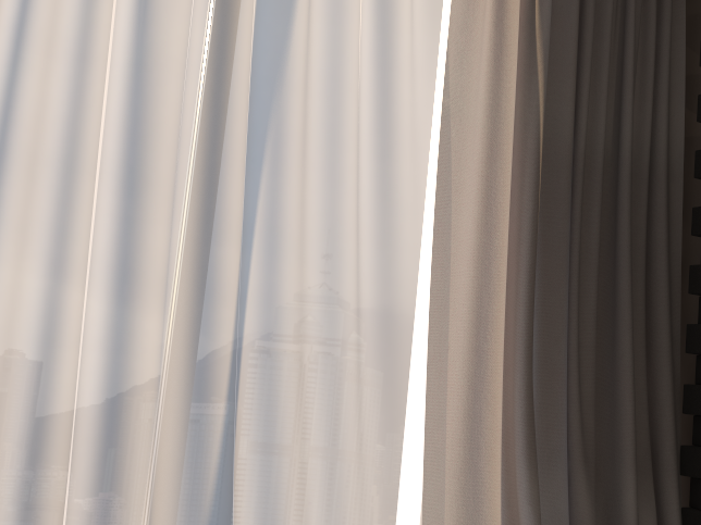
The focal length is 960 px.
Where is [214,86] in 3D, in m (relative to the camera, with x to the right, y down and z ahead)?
(-0.34, -0.45, 2.53)

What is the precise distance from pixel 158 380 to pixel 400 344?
689mm

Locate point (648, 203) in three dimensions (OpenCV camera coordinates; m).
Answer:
(1.02, -0.20, 3.20)

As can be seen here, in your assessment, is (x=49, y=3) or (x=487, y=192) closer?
(x=49, y=3)

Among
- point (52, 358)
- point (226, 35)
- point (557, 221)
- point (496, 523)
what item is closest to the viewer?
point (52, 358)

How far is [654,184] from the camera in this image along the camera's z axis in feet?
10.4

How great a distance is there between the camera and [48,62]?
7.58 ft

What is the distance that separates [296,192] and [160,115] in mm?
401

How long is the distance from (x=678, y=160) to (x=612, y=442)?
3.36ft

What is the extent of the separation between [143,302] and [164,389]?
0.25 m

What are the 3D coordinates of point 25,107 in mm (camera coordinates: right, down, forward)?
(-717, -349, 2270)

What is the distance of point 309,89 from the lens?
105 inches

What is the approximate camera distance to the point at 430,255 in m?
2.80

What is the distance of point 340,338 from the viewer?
103 inches

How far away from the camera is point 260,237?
2583 millimetres

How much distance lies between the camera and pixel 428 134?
283cm

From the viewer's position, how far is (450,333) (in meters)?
2.78

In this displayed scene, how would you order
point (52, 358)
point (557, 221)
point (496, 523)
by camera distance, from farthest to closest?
point (557, 221) → point (496, 523) → point (52, 358)

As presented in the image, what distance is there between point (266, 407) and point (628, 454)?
3.70 feet

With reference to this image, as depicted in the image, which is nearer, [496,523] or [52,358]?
[52,358]

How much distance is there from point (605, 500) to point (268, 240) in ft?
4.38

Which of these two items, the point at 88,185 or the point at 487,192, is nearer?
the point at 88,185

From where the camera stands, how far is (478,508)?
2.71 metres
